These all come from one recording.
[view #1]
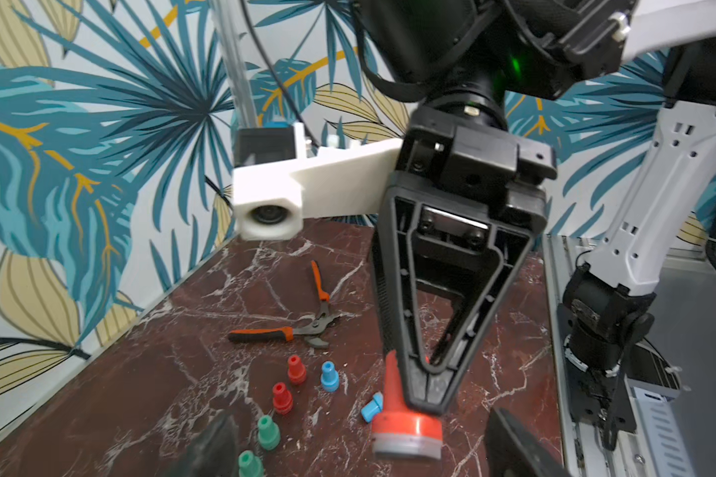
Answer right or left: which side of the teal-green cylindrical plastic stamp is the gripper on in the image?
Right.
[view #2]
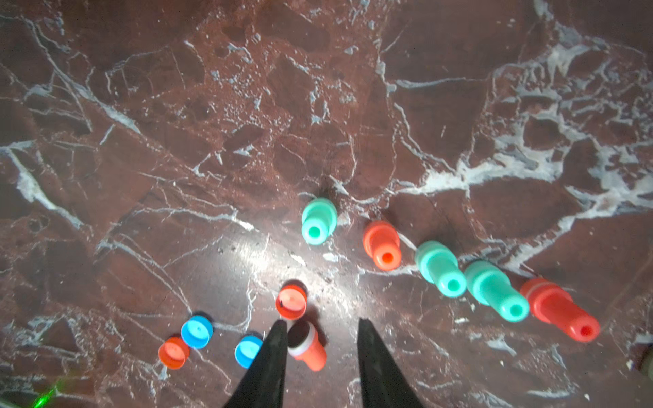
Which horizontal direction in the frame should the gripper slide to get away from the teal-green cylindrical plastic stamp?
Left.
